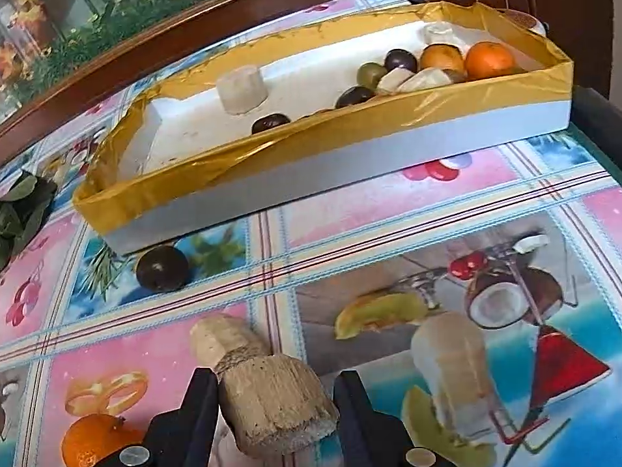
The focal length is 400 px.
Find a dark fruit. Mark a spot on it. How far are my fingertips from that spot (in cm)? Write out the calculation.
Where the fingertips would meet: pixel (275, 385), depth ≈ 12.9 cm
Dark fruit: pixel (164, 268), depth ≈ 19.4 cm
Forward = object depth - fingertip depth = 19.4 - 12.9 = 6.5 cm
Right of the fingertips ≈ -5.5 cm
Down from the fingertips ≈ -4.0 cm
Distance = √(forward² + right² + down²) = √(6.5² + (-5.5)² + (-4.0)²) = 9.4 cm
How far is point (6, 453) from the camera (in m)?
0.175
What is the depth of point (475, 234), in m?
0.159
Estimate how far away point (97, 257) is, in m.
0.253
